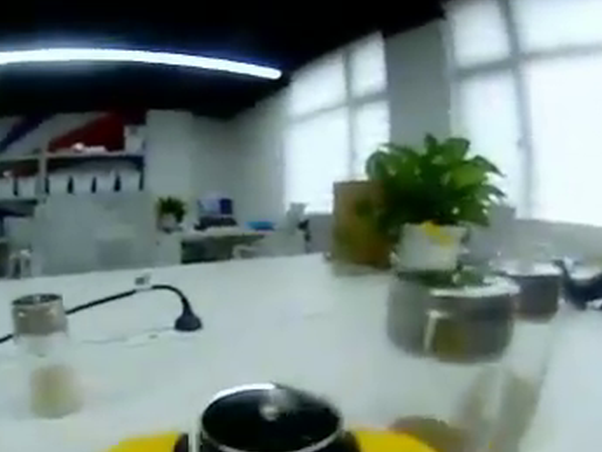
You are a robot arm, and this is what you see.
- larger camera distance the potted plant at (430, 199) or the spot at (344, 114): the spot at (344, 114)
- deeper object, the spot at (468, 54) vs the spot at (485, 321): the spot at (468, 54)
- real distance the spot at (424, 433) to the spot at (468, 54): 10 feet
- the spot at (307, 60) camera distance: 13 feet
